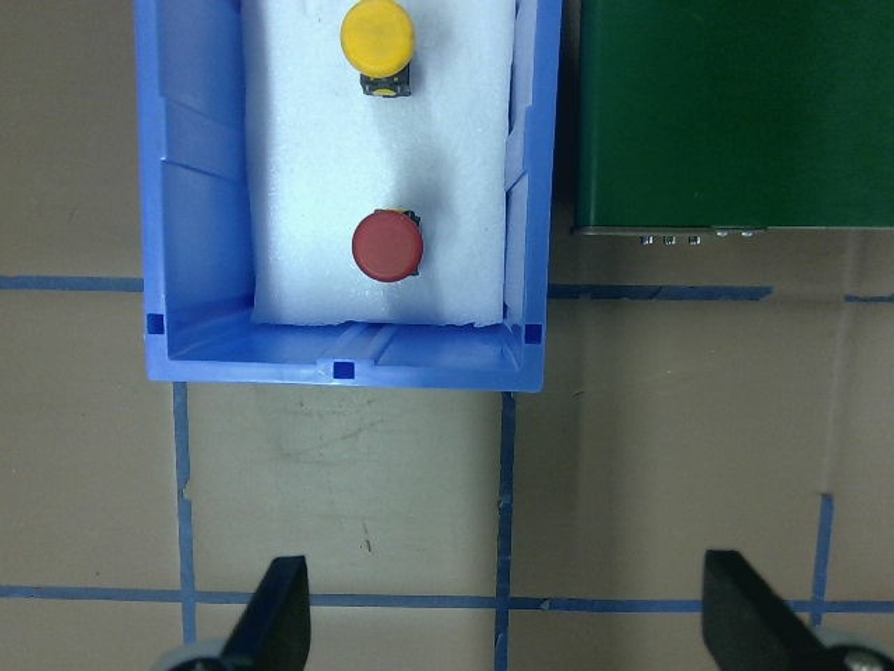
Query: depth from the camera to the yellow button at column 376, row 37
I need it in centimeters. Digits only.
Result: 33.1
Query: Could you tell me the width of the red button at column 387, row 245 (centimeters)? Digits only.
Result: 3.8
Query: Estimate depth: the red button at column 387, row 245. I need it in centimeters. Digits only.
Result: 34.3
